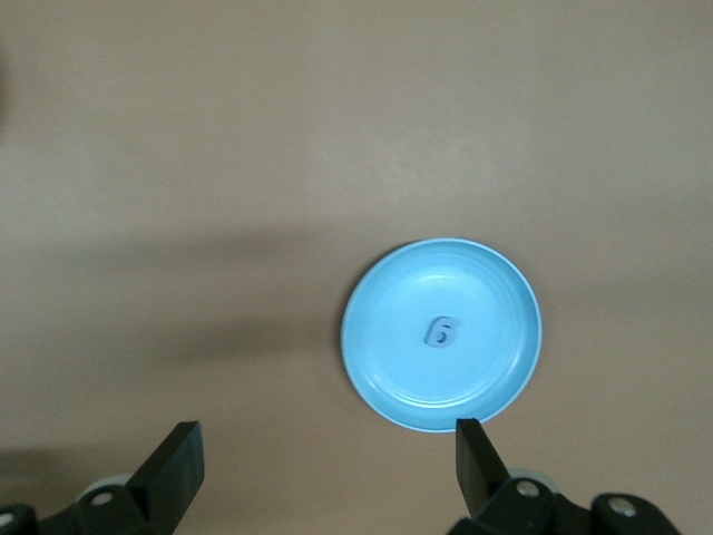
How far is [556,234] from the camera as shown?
0.439m

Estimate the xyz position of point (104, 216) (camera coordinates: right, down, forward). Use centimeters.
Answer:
(-24.8, -5.1, 41.7)

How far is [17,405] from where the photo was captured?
1.440 feet

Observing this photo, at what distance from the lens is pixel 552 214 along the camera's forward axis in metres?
0.436

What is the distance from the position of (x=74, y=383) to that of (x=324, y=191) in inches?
12.75

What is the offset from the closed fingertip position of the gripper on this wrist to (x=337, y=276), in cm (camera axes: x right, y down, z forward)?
(-1.1, -5.2, 27.1)

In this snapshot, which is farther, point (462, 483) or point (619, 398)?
point (619, 398)

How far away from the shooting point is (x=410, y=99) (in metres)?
0.414

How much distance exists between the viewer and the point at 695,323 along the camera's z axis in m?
0.459

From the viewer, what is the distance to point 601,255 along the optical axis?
444 millimetres

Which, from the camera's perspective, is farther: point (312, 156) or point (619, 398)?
point (619, 398)

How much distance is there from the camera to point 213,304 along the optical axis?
1.423 ft

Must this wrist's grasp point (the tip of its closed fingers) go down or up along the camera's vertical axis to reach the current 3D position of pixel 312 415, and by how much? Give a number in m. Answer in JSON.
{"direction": "down", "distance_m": 0.094}

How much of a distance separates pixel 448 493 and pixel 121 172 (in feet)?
1.565

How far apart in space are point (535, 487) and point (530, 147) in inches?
15.29

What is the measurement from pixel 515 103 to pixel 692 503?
0.491 meters

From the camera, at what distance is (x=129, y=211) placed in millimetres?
417

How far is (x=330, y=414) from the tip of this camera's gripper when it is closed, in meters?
0.307

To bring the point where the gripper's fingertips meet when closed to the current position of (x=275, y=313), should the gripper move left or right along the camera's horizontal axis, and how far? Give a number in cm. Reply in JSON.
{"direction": "left", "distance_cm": 7.3}

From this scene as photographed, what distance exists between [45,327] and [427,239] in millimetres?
394

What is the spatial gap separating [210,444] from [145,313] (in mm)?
153

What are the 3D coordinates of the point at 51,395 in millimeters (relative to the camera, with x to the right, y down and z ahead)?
(-316, 129, 439)

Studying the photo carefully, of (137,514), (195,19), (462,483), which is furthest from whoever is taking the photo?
(195,19)

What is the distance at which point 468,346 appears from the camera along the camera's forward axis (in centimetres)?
44.4

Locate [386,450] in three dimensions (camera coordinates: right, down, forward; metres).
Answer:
(0.029, 0.196, 0.464)

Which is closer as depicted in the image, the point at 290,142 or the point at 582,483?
the point at 290,142

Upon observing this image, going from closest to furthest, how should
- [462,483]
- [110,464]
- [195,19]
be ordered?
[462,483] < [195,19] < [110,464]
